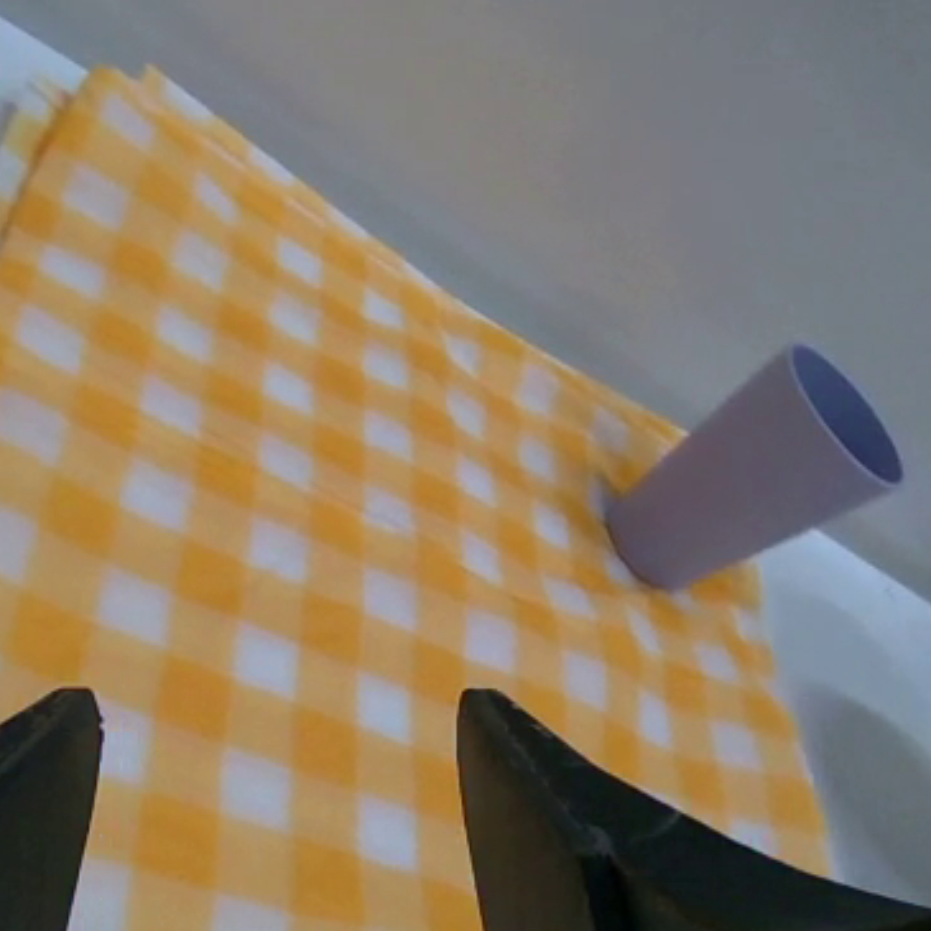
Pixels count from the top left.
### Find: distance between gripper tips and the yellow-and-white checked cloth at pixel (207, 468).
247 mm

